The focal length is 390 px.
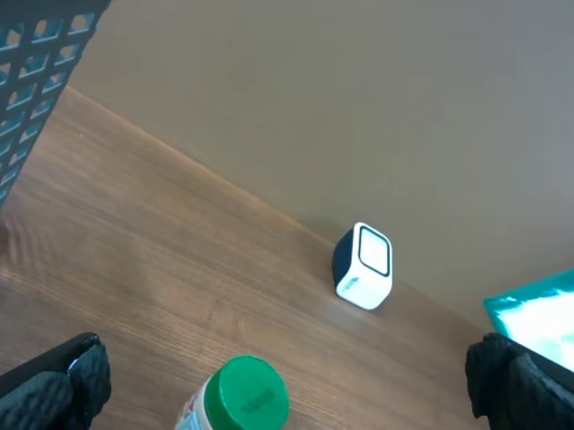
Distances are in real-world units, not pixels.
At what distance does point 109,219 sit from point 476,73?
563mm

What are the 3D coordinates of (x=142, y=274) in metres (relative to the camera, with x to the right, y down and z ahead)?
(-0.162, 0.067, 0.438)

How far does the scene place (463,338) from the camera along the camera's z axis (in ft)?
2.612

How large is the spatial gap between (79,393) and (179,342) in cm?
33.8

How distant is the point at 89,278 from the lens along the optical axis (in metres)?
0.395

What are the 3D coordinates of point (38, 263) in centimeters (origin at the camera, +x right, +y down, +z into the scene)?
(-23.9, 4.7, 37.5)

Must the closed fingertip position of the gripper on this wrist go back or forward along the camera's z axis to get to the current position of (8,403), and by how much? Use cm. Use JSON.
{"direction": "back", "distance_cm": 3.1}

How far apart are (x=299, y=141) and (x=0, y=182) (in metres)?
0.448

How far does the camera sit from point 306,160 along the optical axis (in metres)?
0.680

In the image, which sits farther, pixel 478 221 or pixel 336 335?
pixel 478 221

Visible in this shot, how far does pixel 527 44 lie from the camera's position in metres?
0.561

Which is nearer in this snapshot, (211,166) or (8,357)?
(8,357)

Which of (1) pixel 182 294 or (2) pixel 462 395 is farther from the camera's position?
(2) pixel 462 395

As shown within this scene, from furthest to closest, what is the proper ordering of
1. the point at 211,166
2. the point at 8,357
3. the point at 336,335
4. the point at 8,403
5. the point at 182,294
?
the point at 211,166 > the point at 336,335 > the point at 182,294 > the point at 8,357 > the point at 8,403

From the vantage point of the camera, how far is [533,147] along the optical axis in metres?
0.645

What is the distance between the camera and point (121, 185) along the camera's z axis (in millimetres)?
526

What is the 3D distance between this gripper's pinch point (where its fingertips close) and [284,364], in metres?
0.395

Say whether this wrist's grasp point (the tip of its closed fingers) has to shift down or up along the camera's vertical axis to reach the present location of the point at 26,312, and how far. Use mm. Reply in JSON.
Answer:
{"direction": "down", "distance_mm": 50}

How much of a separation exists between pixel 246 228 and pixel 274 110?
0.198 m

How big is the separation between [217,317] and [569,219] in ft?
2.223

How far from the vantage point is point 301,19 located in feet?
1.836

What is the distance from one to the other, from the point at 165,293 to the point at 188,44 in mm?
376

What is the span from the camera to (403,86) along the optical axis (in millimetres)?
603

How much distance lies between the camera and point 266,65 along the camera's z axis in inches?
23.48

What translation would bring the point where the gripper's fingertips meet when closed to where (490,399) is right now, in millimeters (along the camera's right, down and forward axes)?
(47, 9, -7)

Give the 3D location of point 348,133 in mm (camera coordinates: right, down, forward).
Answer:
(103, -137, 649)

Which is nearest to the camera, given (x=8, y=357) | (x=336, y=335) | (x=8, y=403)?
(x=8, y=403)
